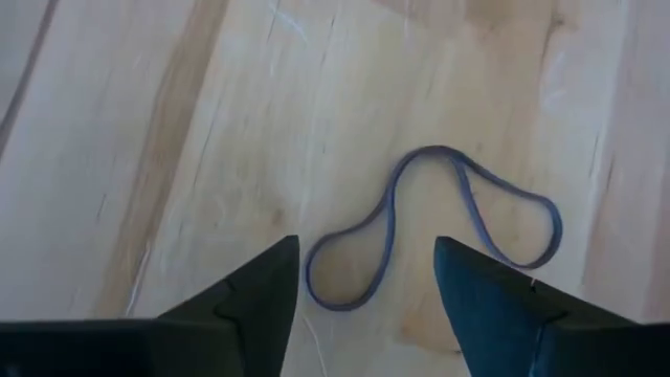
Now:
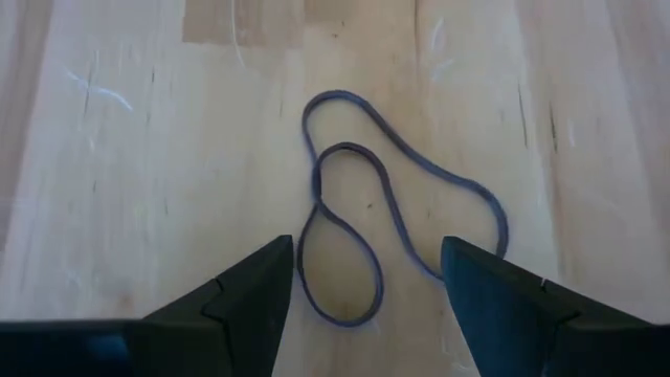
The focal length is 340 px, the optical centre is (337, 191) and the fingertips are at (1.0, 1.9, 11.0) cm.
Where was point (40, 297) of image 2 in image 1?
[209, 196]
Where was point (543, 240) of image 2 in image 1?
[577, 256]
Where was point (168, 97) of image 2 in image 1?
[343, 45]
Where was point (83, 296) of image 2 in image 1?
[244, 205]
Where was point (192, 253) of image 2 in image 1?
[337, 192]
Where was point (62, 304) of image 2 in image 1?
[227, 207]
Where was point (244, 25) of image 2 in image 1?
[416, 1]
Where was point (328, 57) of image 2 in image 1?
[473, 55]
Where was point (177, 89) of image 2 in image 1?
[352, 41]
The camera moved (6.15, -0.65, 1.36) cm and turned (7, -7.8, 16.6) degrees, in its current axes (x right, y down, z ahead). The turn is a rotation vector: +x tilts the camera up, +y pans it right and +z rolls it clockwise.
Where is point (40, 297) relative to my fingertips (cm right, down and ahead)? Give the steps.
In image 1: (209, 196)
Lens distortion: small
Corrected for the turn = (209, 196) rotated by (-7, 7.8, -16.6) degrees = (270, 265)
Disparity in x = 270 - 40 = 230 px
Pixels from centre = 270 - 337 = -67 px
Depth = (focal length * move right - pixels from centre * move ahead) / disparity = (340 * 6.15 - (-67) * 1.36) / 230 = (2091 - (-91.12)) / 230 = 2182.12 / 230 = 9.5 cm
Right of the camera = (x - centre x) * depth / focal length = (40 - 337) * 9.5 / 340 = -8.3 cm
Down from the camera = (y - centre y) * depth / focal length = (297 - 191) * 9.5 / 340 = 3.0 cm
Offset = (right, down, depth) - fingertips = (-8.3, 3.0, 9.5) - (1.0, 1.9, 11.0) = (-9.3, 1.1, -1.5) cm
Between the fingers? no
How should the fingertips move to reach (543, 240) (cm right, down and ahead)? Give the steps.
In image 1: (577, 256)
Lens distortion: small
Corrected for the turn = (577, 256) rotated by (-7, 7.8, -16.6) degrees = (677, 220)
Disparity in x = 677 - 543 = 134 px
Pixels from centre = 677 - 337 = 340 px
Depth = (focal length * move right - pixels from centre * move ahead) / disparity = (340 * 6.15 - 340 * 1.36) / 134 = (2091 - 462.4) / 134 = 1628.6 / 134 = 12.2 cm
Right of the camera = (x - centre x) * depth / focal length = (543 - 337) * 12.2 / 340 = 7.4 cm
Down from the camera = (y - centre y) * depth / focal length = (240 - 191) * 12.2 / 340 = 1.8 cm
Offset = (right, down, depth) - fingertips = (7.4, 1.8, 12.2) - (1.0, 1.9, 11.0) = (6.4, -0.1, 1.2) cm
Between the fingers? no
